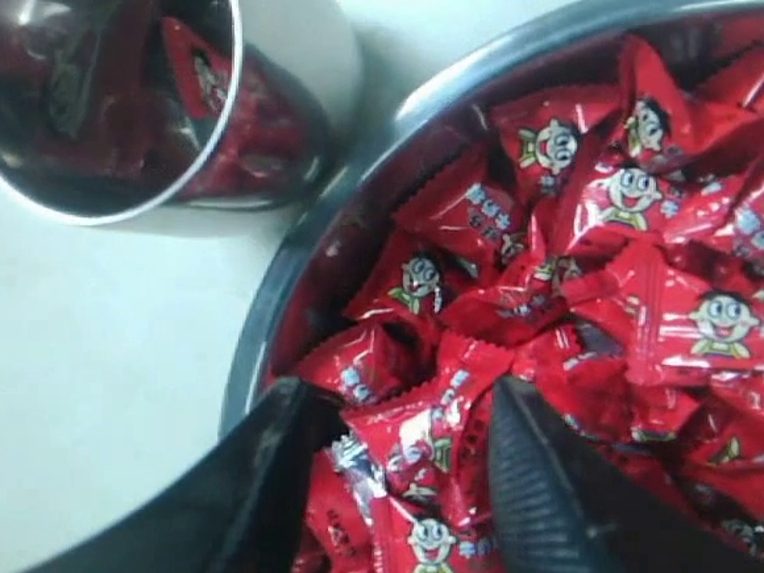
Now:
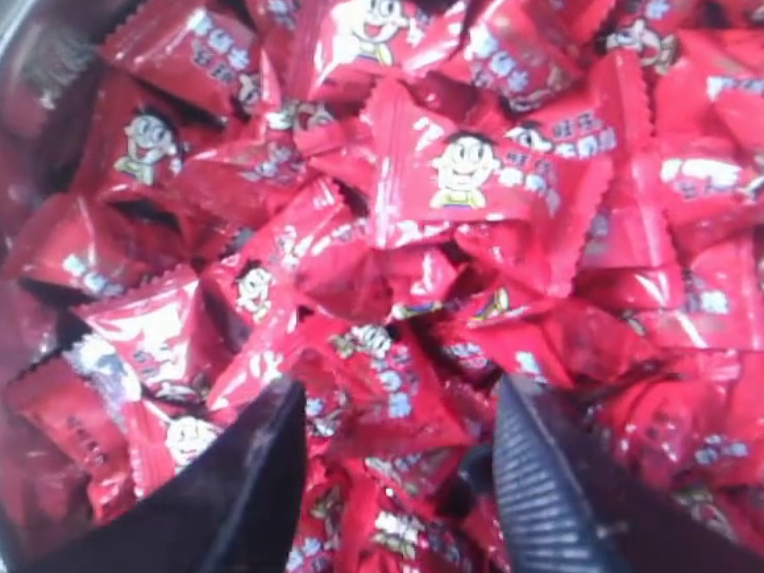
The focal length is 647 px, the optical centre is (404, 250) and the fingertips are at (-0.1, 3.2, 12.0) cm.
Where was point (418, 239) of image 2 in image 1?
[674, 380]
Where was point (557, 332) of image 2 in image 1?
out of view
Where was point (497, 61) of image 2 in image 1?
[759, 237]
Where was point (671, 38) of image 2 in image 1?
out of view
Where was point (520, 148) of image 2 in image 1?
out of view
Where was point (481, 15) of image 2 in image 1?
[747, 199]
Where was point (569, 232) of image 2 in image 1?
out of view
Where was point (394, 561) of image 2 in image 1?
out of view
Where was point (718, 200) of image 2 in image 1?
out of view
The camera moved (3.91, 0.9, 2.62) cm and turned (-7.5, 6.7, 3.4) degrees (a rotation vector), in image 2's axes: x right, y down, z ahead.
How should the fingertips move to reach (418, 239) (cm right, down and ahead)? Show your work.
Same point in image 1: (674, 380)
Lens distortion: small
Without the rotation = (674, 380) rotated by (7.5, -6.7, -3.4) degrees = (590, 277)
Disparity in x = 590 - 418 = 172 px
Pixels from centre = 590 - 404 = 186 px
Depth = (focal length * move right - pixels from centre * move ahead) / disparity = (647 * 3.91 - 186 * 2.62) / 172 = (2529.77 - 487.32) / 172 = 2042.45 / 172 = 11.9 cm
Right of the camera = (x - centre x) * depth / focal length = (418 - 404) * 11.9 / 647 = 0.3 cm
Down from the camera = (y - centre y) * depth / focal length = (239 - 250) * 11.9 / 647 = -0.2 cm
Offset = (right, down, depth) - fingertips = (0.3, -0.2, 11.9) - (-0.1, 3.2, 12.0) = (0.4, -3.4, -0.1) cm
Would closing now pinch that exact spot? no
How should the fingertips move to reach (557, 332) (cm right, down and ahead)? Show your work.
Same point in image 1: out of view, so can't triangulate
Depth ~ 11.6 cm
Right of the camera = (x - centre x) * depth / focal length = (557 - 404) * 11.6 / 647 = 2.7 cm
Down from the camera = (y - centre y) * depth / focal length = (332 - 250) * 11.6 / 647 = 1.5 cm
Offset = (right, down, depth) - fingertips = (2.7, 1.5, 11.6) - (-0.1, 3.2, 12.0) = (2.8, -1.7, -0.4) cm
Would closing now pinch that exact spot? no
